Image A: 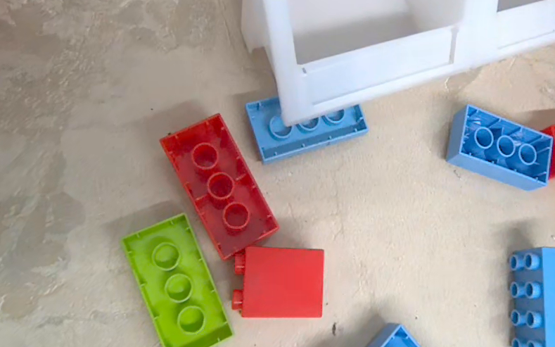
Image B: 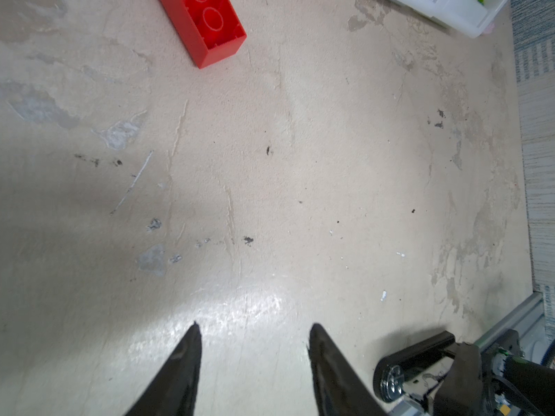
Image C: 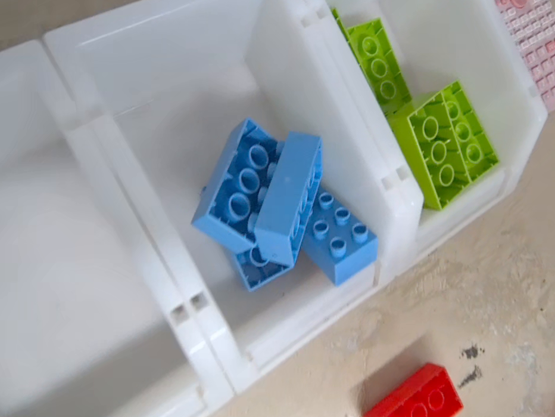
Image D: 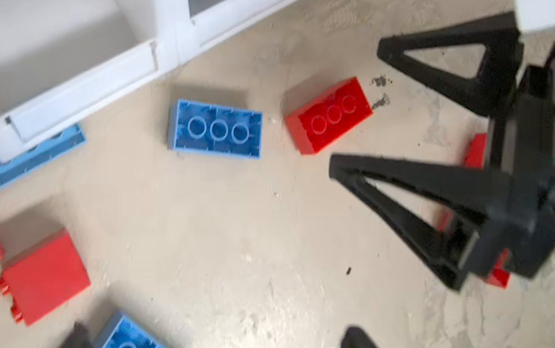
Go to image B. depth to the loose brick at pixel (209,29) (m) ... 0.132
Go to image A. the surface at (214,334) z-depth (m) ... 0.249
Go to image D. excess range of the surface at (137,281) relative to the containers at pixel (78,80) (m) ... 0.063
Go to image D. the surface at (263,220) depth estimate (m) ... 0.348
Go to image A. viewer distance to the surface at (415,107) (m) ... 0.295
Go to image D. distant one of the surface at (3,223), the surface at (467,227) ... surface at (3,223)
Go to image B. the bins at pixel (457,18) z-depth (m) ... 0.292
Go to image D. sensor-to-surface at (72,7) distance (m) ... 0.276
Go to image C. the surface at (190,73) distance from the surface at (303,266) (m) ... 0.135
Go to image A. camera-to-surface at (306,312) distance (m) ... 0.233
